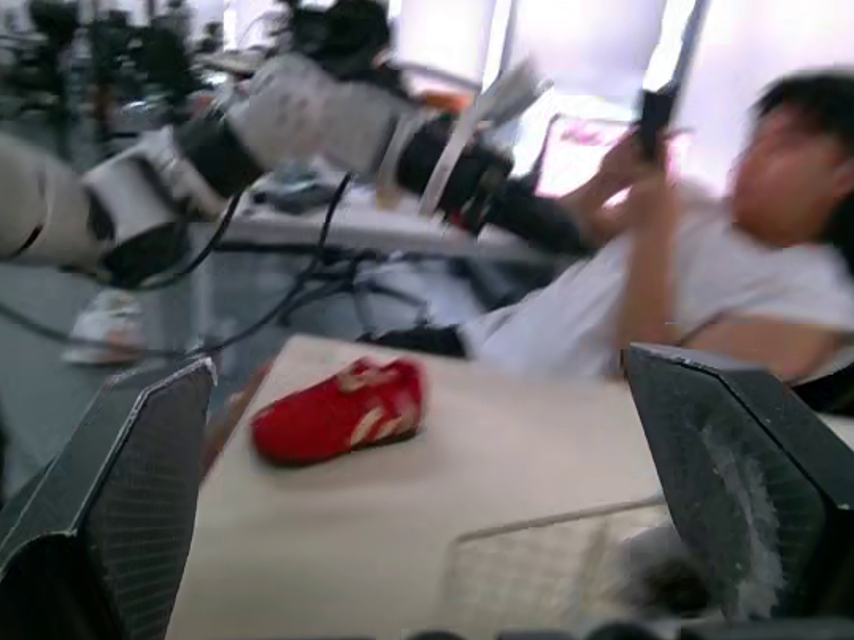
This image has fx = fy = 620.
the red shoe breadth: 67 mm
the red shoe len: 157 mm
range to the red shoe: 522 mm
